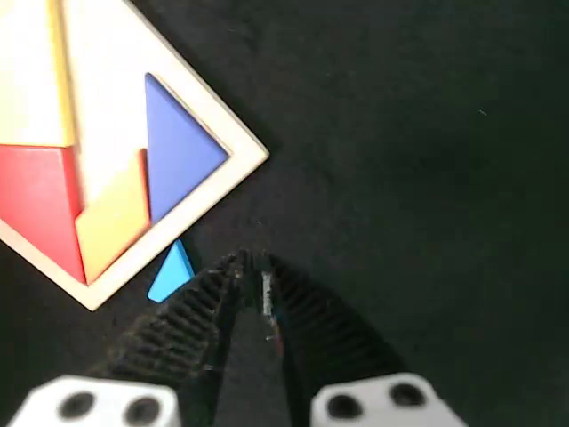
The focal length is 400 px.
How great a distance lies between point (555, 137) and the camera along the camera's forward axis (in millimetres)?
179

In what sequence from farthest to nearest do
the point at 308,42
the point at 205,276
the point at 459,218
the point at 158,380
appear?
1. the point at 459,218
2. the point at 308,42
3. the point at 205,276
4. the point at 158,380

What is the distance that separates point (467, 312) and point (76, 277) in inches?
7.81

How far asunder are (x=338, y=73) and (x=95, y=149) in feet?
0.361

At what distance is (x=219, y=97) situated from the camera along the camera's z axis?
0.568 ft

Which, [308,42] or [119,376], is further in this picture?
[308,42]

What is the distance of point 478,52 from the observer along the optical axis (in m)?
0.167

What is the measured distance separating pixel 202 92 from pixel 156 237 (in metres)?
0.071

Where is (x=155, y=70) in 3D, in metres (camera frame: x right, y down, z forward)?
(-0.051, -0.056, 0.166)

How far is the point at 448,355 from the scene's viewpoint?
22.3 centimetres

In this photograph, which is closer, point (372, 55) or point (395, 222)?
point (372, 55)

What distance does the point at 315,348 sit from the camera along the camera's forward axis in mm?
90

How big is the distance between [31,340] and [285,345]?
0.185 m

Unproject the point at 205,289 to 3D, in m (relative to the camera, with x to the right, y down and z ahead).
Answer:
(-0.020, 0.022, 0.107)

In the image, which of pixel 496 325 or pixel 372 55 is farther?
pixel 496 325

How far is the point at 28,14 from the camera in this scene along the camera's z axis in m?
0.155

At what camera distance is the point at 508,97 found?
6.82 inches

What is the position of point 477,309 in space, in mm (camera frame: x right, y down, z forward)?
(104, 53, 212)

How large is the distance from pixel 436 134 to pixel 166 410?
156 mm

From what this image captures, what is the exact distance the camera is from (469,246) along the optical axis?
0.199 metres

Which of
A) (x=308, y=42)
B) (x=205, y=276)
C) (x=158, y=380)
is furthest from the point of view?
(x=308, y=42)

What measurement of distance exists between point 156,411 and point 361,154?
139 mm

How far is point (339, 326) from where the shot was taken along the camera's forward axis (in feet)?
0.314
